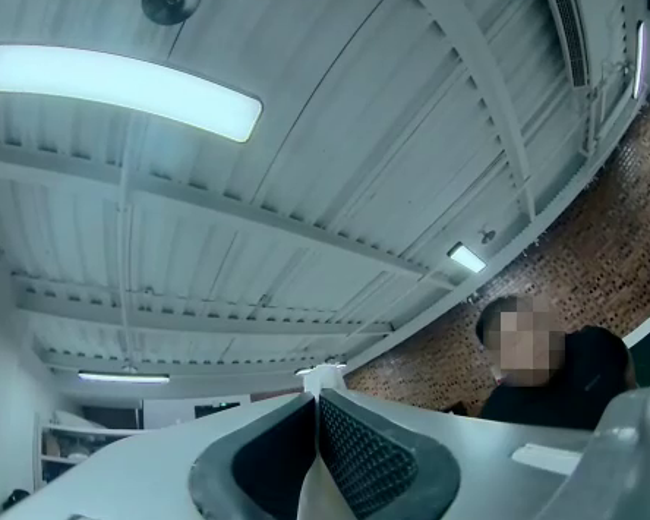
Prompt: Pixel <120, 262> is how far from the camera?
Response: The camera is 105.2 cm from pixel <120, 262>.

Prompt: At what distance from the camera does pixel <488, 378> appear?
Response: Maybe 267.5 cm.

Prompt: Say the depth of pixel <198, 201>.
Response: Approximately 111.5 cm.

Prompt: Is pixel <347, 84> nearer the camera than pixel <406, 397> is?
Response: yes

Prompt: How far does pixel <280, 279> lie from the point of view of this shot?
Response: I'd estimate 211.3 cm.

Prompt: Compute the depth of pixel <325, 72> in camera coordinates.
Response: Its depth is about 98.0 cm.

